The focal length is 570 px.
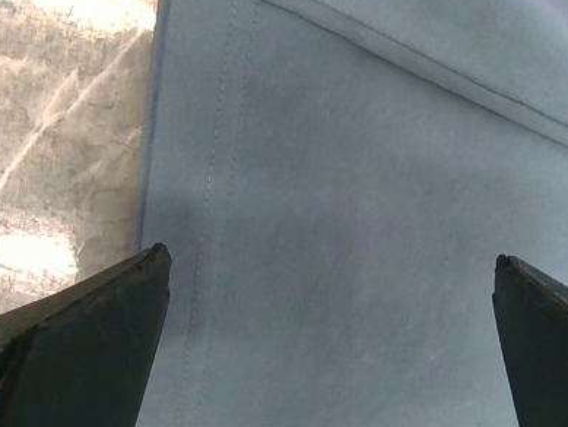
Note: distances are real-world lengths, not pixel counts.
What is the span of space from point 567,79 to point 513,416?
5.11 inches

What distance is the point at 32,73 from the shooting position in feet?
0.52

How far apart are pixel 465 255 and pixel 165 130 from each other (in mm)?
108

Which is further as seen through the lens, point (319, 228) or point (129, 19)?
point (319, 228)

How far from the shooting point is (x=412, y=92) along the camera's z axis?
0.583 feet

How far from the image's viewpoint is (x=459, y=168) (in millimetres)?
187

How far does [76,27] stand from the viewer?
0.520 feet

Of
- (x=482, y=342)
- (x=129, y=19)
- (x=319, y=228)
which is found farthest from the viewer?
(x=482, y=342)

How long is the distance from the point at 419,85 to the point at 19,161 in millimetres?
119

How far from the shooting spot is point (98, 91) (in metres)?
0.16

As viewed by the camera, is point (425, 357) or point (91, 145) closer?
point (91, 145)

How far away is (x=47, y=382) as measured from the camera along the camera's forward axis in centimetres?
9.7

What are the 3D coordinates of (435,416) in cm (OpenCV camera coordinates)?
(5.7, 7.6, 21.1)

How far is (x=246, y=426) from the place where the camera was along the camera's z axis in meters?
0.20

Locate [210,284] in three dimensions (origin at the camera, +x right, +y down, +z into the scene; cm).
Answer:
(-2.2, 2.2, 18.3)

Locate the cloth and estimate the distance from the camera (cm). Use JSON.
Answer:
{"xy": [472, 135], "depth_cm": 18.5}

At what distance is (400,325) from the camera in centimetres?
19.8

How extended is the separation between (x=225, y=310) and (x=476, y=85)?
10.9 cm
